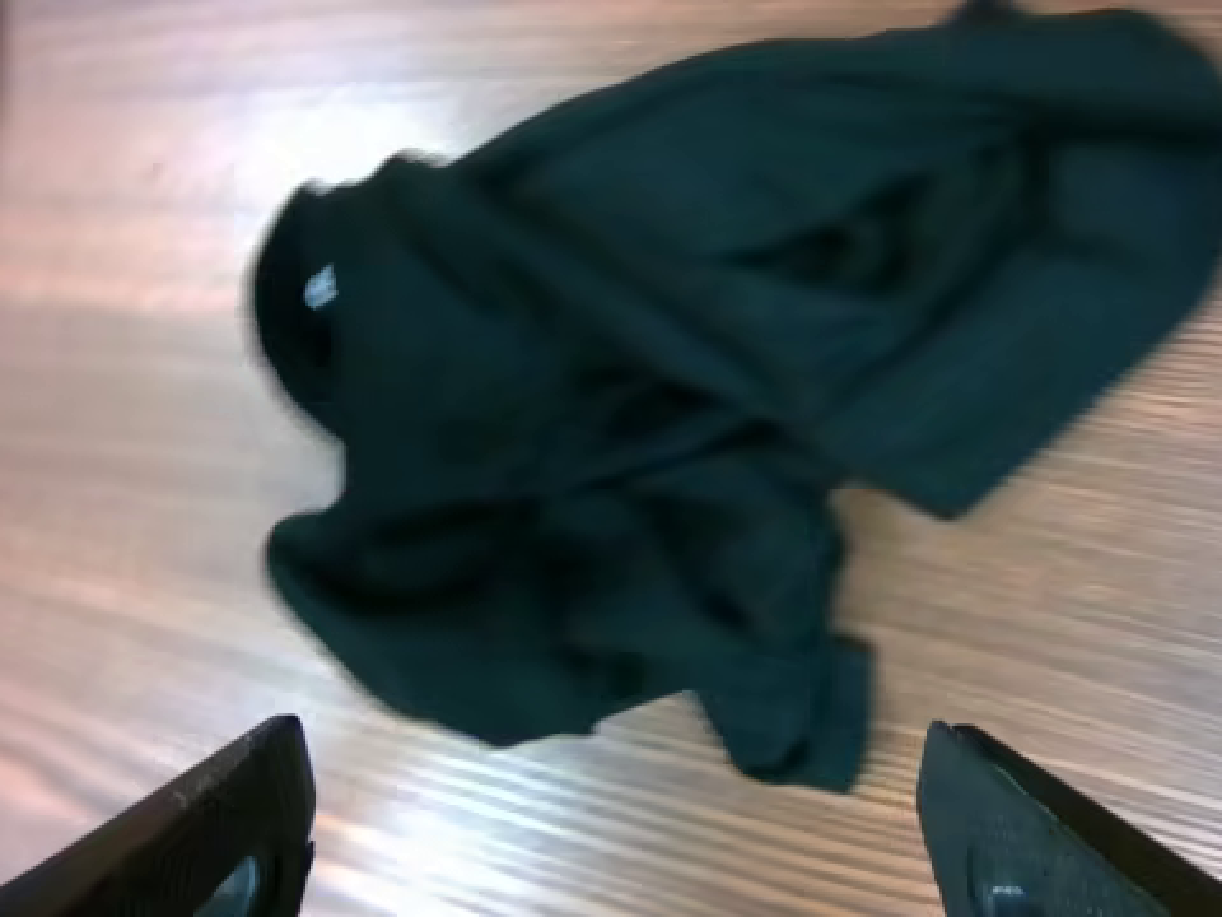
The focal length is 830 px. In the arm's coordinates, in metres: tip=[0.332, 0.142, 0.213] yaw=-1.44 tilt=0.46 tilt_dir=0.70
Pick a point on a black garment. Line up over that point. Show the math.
Black garment: at (803, 268)
Going straight down, the gripper lands at: (789, 530)
Gap right in the picture ≈ 0.003 m
Gap up in the picture ≈ 0.094 m
Picture right, in the arm's axes = (cos(yaw), sin(yaw)) = (cos(-1.44), sin(-1.44)) = (0.130, -0.991)
Picture up, in the arm's axes = (-sin(yaw), cos(yaw)) = (0.991, 0.130)
Move = gap right * picture right + gap up * picture up = 0.003 * (0.130, -0.991) + 0.094 * (0.991, 0.130) = (0.094, 0.009) m
Goal = tip + move = (0.332, 0.142) + (0.094, 0.009) = (0.426, 0.151) m
Distance to move = sqrt(0.094^2 + 0.009^2) = 0.094 m
Lined up before the move (within 0.02 m)? 0.094 >= 0.02, so no
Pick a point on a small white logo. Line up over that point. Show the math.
Small white logo: at (322, 284)
Going straight down, the gripper lands at: (789, 530)
Gap right in the picture ≈ -0.177 m
Gap up in the picture ≈ 0.091 m
Picture right, in the arm's axes = (cos(yaw), sin(yaw)) = (cos(-1.44), sin(-1.44)) = (0.130, -0.991)
Picture up, in the arm's axes = (-sin(yaw), cos(yaw)) = (0.991, 0.130)
Move = gap right * picture right + gap up * picture up = -0.177 * (0.130, -0.991) + 0.091 * (0.991, 0.130) = (0.067, 0.187) m
Goal = tip + move = (0.332, 0.142) + (0.067, 0.187) = (0.399, 0.329) m
Distance to move = sqrt(0.067^2 + 0.187^2) = 0.199 m
Lined up before the move (within 0.02 m)? 0.199 >= 0.02, so no
